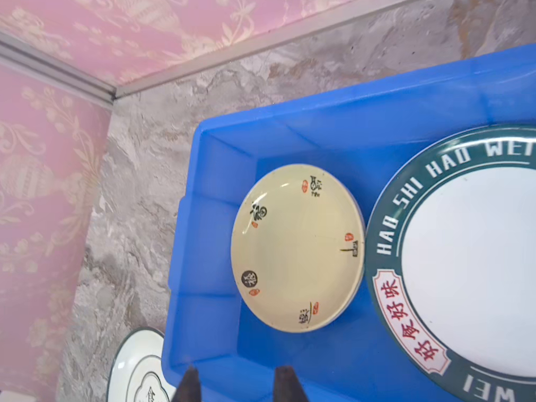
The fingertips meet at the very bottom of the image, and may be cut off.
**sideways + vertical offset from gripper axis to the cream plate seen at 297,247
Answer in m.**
right: 0.066 m, then down: 0.130 m

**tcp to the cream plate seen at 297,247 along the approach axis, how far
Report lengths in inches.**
9.2 in

